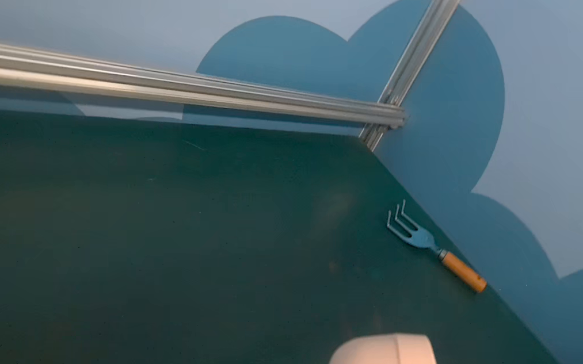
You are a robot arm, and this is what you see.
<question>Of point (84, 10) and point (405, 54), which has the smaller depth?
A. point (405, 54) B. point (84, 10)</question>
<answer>B. point (84, 10)</answer>
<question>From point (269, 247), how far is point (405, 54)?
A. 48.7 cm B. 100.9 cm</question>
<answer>A. 48.7 cm</answer>
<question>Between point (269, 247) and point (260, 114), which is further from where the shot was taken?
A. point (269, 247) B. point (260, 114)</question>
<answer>B. point (260, 114)</answer>
